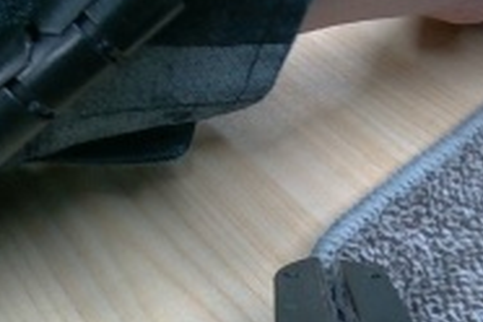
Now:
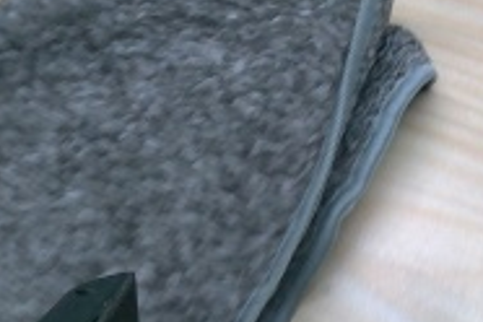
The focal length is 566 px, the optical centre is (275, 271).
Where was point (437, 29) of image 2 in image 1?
out of view
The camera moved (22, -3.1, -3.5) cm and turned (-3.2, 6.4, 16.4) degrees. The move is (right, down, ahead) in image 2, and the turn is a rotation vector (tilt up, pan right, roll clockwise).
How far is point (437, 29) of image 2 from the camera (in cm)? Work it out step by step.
In image 1: out of view, so can't triangulate
Depth ≈ 19.3 cm
